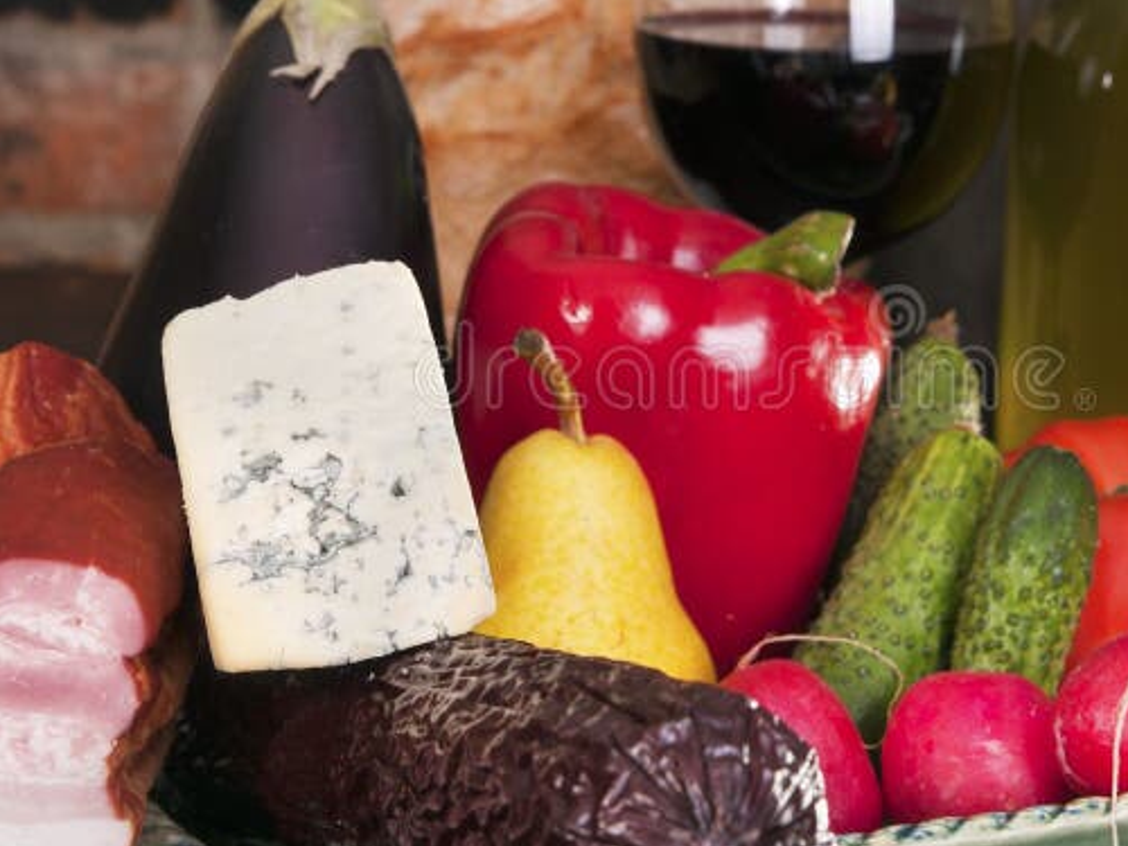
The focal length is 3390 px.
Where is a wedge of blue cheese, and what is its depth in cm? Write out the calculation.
Pixel: (321, 474)
Edges: (289, 280), (357, 659)
Size in the image = √((357 - 289)² + (659 - 280)²) = 385 px
True size ≈ 8.1 cm
Distance = focal length × true size / size in the image = 3390 × 8.1 / 385 = 71.3 cm
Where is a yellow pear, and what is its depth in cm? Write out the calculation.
Pixel: (583, 544)
Edges: (520, 337), (637, 662)
Size in the image = √((637 - 520)² + (662 - 337)²) = 345 px
True size ≈ 8.0 cm
Distance = focal length × true size / size in the image = 3390 × 8.0 / 345 = 78.6 cm
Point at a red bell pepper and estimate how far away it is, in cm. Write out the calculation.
Pixel: (686, 382)
Edges: (510, 201), (835, 540)
Size in the image = √((835 - 510)² + (540 - 201)²) = 470 px
True size ≈ 11.8 cm
Distance = focal length × true size / size in the image = 3390 × 11.8 / 470 = 85.1 cm
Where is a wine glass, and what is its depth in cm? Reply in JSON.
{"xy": [826, 3], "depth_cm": 96.0}
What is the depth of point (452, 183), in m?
1.080
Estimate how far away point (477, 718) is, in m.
0.678
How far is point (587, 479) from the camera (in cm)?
79.7
